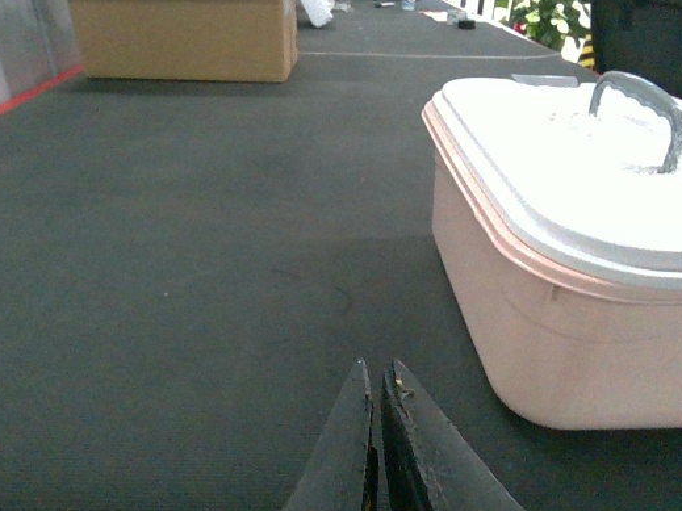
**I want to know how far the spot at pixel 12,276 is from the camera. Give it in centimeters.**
About 50.6cm.

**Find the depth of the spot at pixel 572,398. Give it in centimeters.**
About 32.2cm.

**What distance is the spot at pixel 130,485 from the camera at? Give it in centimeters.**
About 32.2cm.

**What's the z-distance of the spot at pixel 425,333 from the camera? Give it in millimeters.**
About 446mm.

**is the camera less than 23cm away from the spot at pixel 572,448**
No.

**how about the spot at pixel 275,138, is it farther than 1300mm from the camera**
No.

